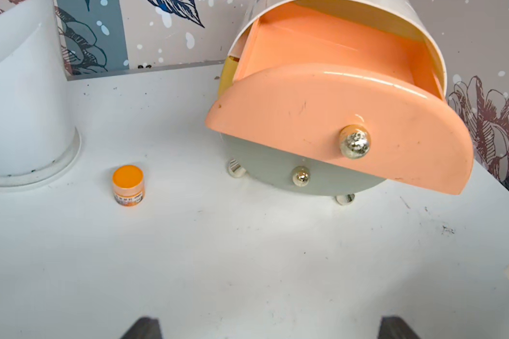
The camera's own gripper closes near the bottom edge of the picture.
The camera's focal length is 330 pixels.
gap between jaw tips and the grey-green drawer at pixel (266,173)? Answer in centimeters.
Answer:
32.1 cm
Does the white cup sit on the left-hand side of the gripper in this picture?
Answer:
yes
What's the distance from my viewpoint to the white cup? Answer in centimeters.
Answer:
28.5 cm
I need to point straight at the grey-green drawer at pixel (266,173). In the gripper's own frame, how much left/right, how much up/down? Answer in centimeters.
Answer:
left by 0.7 cm and down by 13.0 cm
